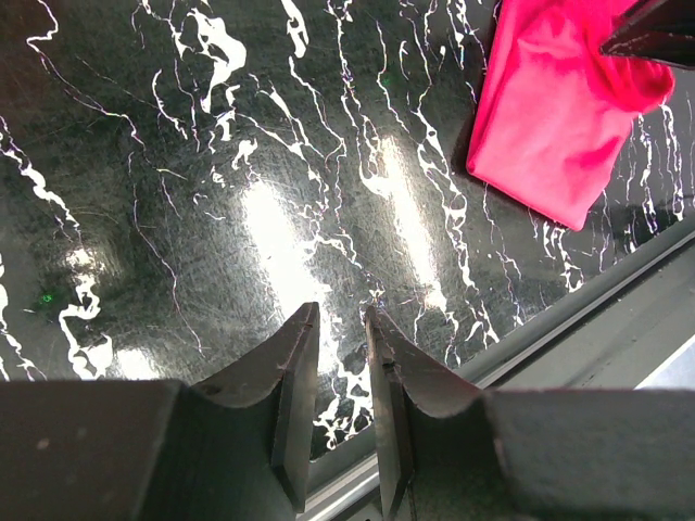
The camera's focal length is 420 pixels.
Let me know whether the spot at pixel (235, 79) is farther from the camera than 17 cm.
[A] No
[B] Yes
[B] Yes

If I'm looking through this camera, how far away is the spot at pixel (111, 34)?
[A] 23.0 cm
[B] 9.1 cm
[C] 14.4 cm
[A] 23.0 cm

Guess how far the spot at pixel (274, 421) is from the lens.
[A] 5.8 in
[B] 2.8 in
[B] 2.8 in

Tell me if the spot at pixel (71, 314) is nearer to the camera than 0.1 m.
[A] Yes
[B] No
[B] No

